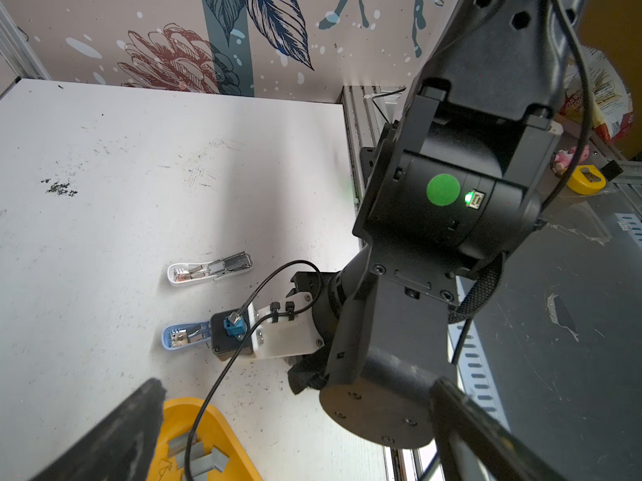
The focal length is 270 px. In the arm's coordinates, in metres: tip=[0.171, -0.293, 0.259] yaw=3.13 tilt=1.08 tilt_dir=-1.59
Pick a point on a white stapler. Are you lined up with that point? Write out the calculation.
White stapler: pixel (211, 268)
Where the gripper would land if lowered straight down: (286, 422)
Gap right in the picture ≈ -0.104 m
Gap up in the picture ≈ 0.166 m
Picture right, in the arm's axes = (cos(yaw), sin(yaw)) = (cos(3.13), sin(3.13)) = (-1.000, 0.012)
Picture up, in the arm's axes = (-sin(yaw), cos(yaw)) = (-0.012, -1.000)
Move = gap right · picture right + gap up · picture up = -0.104 · (-1.000, 0.012) + 0.166 · (-0.012, -1.000) = (0.102, -0.167) m
Target = tip + move = (0.171, -0.293) + (0.102, -0.167) = (0.273, -0.460) m
Length of the move = √(0.102² + (-0.167)²) = 0.196 m
Lined up (within 0.02 m)? 0.196 ≥ 0.02, so no
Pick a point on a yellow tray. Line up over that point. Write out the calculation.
Yellow tray: pixel (226, 431)
Where the gripper would land if lowered straight down: (286, 422)
Gap right in the picture ≈ -0.052 m
Gap up in the picture ≈ -0.009 m
Picture right, in the arm's axes = (cos(yaw), sin(yaw)) = (cos(3.13), sin(3.13)) = (-1.000, 0.012)
Picture up, in the arm's axes = (-sin(yaw), cos(yaw)) = (-0.012, -1.000)
Move = gap right · picture right + gap up · picture up = -0.052 · (-1.000, 0.012) + (-0.009) · (-0.012, -1.000) = (0.052, 0.008) m
Target = tip + move = (0.171, -0.293) + (0.052, 0.008) = (0.223, -0.285) m
Length of the move = √(0.052² + 0.008²) = 0.053 m
Lined up before the move (within 0.02 m)? 0.053 ≥ 0.02, so no
